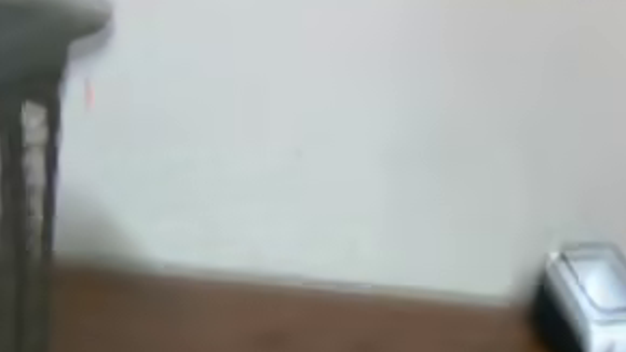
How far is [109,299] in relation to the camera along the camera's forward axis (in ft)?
2.136

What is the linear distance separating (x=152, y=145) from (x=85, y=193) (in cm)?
7.8

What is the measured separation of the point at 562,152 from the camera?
64.2cm

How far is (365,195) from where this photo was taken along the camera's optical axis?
2.191 feet

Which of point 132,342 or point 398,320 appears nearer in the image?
point 132,342

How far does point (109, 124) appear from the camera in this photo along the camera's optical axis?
659 millimetres

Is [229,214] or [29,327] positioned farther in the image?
[229,214]

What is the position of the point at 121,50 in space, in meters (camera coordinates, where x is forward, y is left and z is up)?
(0.636, 0.153, 0.101)

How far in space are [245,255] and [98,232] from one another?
0.134 meters

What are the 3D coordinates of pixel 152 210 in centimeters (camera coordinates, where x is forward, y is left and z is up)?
(68.5, 14.4, -3.4)

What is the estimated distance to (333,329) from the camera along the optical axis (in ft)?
2.066

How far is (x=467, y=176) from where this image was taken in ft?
2.151

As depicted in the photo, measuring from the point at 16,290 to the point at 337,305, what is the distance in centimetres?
35.1

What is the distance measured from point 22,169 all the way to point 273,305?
34.6cm

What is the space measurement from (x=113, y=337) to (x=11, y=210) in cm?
27.5

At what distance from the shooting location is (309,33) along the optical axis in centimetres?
62.0

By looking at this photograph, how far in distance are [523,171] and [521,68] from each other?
9.8cm

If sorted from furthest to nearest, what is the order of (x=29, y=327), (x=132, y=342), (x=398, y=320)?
(x=398, y=320) → (x=132, y=342) → (x=29, y=327)

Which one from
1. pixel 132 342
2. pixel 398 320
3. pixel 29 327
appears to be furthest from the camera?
pixel 398 320

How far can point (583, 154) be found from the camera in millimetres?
642

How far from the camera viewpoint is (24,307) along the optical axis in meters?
0.378

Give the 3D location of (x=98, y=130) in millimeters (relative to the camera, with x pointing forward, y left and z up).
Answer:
(661, 181, 36)

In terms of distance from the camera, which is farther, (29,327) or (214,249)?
(214,249)
